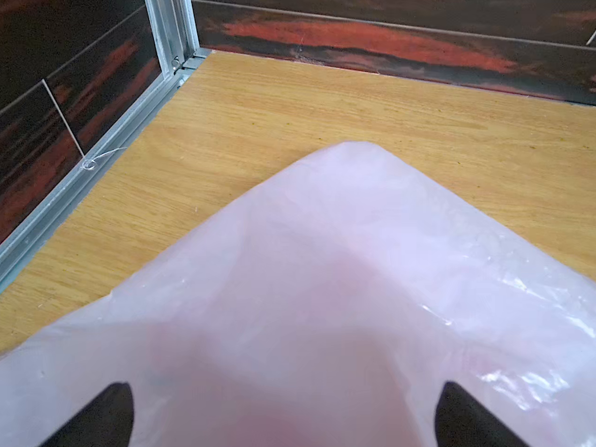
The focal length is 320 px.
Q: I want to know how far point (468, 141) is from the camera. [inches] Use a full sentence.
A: Point (468, 141) sits 11.8 inches from the camera.
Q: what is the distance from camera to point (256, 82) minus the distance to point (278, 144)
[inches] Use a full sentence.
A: The front-to-back separation from point (278, 144) back to point (256, 82) is 2.4 inches.
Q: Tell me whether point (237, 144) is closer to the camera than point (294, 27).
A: yes
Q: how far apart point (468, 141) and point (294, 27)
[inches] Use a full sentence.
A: The direct distance between point (468, 141) and point (294, 27) works out to 9.4 inches.
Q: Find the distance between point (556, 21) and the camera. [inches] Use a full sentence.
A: From where the picture was taken, point (556, 21) is about 12.8 inches away.
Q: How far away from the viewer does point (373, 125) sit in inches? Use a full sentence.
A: From the look of it, point (373, 125) is 12.2 inches from the camera.
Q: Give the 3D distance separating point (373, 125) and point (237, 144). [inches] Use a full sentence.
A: Point (237, 144) lies at a distance from point (373, 125) of about 5.2 inches.
